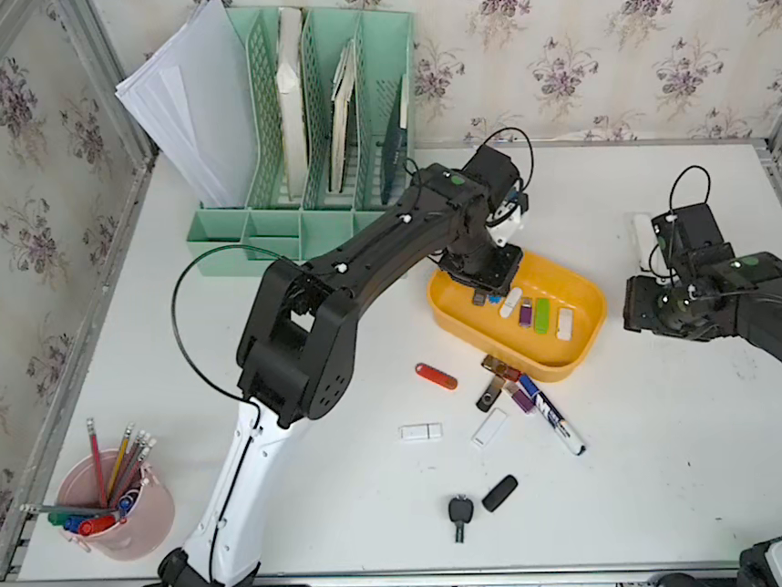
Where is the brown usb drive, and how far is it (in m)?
(496, 365), 0.945 m
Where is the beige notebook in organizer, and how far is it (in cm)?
(344, 78), 102.7 cm
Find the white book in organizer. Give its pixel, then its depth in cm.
(295, 150), 104.4 cm
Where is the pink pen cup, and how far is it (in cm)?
(121, 509), 71.5 cm
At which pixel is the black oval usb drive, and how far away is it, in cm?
(500, 491), 84.1 cm
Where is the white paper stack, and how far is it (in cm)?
(191, 94), 96.5 cm
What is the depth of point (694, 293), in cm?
64.8
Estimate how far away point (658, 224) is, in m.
0.740
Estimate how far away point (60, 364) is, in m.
0.999
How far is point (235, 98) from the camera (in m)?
1.072
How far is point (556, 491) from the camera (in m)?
0.854
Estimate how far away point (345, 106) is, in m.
1.000
